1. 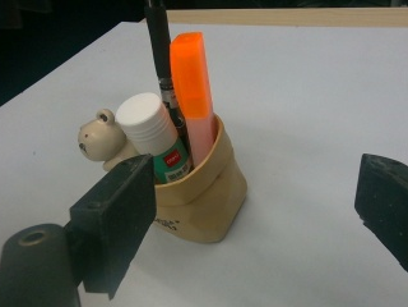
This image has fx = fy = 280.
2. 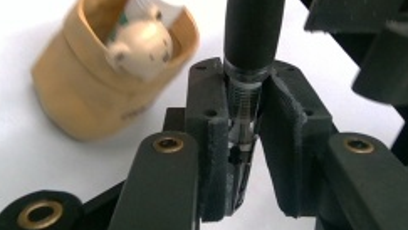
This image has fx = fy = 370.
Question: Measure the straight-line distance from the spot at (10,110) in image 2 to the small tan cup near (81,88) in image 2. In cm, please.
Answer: 5.5

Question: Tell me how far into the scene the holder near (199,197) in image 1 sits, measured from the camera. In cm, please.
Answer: 15.9

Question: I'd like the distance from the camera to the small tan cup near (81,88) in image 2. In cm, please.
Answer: 20.0

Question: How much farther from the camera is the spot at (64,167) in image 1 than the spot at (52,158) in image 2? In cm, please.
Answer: 9.9

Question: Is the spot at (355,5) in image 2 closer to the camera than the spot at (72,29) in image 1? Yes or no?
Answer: yes

